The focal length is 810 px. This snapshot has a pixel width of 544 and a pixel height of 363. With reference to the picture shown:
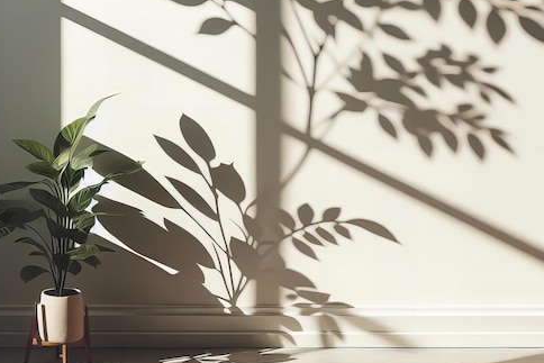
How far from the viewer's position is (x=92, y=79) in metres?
3.48

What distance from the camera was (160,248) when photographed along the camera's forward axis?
3542 mm

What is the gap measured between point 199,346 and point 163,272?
0.36m

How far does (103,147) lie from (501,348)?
1935 millimetres

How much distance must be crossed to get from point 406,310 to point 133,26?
171 centimetres

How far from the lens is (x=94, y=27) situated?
345cm

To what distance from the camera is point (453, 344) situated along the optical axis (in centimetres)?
354

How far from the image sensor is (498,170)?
3.51 meters

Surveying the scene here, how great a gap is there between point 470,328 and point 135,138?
5.51 feet

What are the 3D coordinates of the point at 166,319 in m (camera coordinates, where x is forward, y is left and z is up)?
(3.55, 0.46, -0.60)

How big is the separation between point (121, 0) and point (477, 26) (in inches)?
60.1

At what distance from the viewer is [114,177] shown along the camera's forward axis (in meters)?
3.23

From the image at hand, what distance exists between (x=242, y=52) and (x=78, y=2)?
2.40 ft

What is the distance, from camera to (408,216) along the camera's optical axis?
11.6ft

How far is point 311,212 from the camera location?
139 inches

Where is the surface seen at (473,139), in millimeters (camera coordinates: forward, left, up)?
(3502, -878, 181)

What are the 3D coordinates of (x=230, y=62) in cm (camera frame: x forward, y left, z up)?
(347, 18, 51)

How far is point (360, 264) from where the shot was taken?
354 cm
